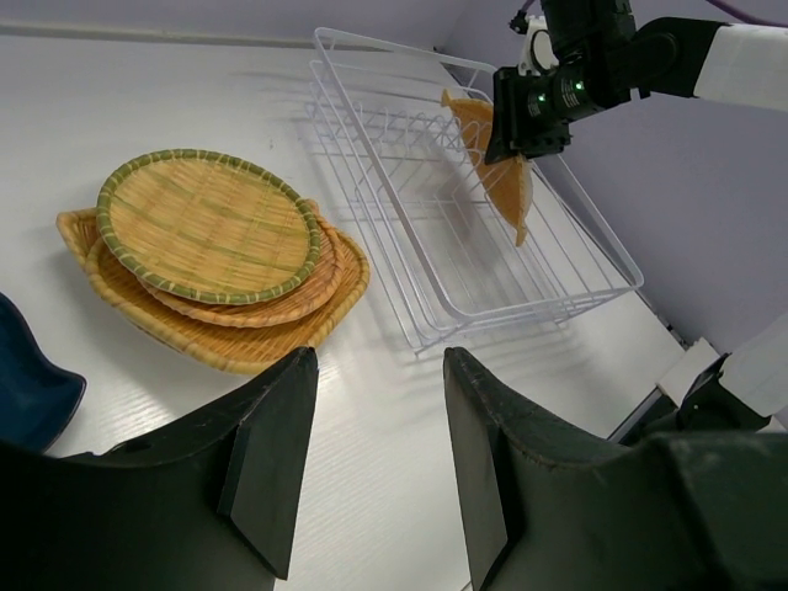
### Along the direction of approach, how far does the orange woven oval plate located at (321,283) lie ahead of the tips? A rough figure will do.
approximately 196 millimeters

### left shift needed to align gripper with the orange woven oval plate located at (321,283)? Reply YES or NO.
YES

